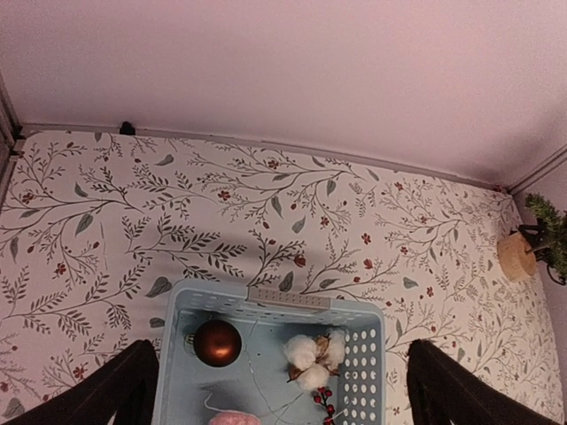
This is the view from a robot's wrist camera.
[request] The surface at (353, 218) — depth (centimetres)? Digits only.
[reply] 44.2
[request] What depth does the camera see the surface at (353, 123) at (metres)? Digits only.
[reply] 0.454
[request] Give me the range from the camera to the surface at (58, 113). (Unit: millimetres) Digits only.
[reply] 339
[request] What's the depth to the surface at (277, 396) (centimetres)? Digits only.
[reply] 28.4
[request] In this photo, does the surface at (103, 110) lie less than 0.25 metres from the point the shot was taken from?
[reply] Nope.
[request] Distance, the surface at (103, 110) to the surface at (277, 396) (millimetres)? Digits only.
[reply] 425
